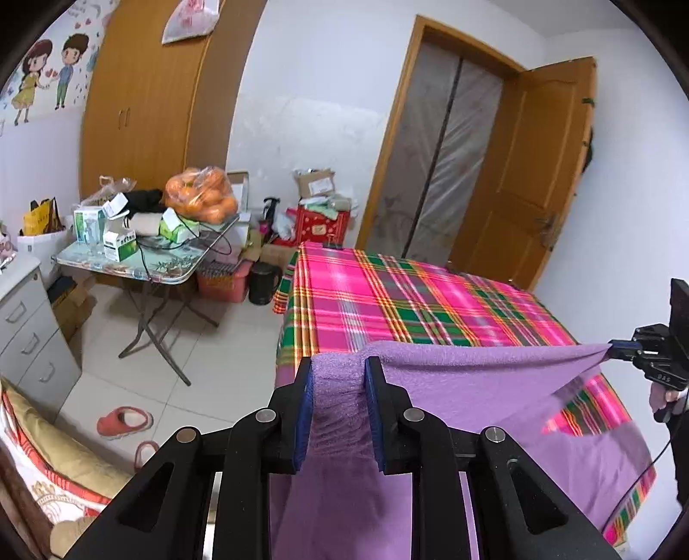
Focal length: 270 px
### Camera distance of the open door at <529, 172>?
110 cm

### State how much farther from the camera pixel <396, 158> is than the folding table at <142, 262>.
111 cm

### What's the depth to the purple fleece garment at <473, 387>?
15 cm

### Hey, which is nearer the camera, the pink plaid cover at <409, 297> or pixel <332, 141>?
the pink plaid cover at <409, 297>

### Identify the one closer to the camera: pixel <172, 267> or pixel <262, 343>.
pixel <172, 267>

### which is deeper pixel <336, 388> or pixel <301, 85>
pixel <301, 85>

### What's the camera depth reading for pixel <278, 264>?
149 cm

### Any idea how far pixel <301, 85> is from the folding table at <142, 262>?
136 cm

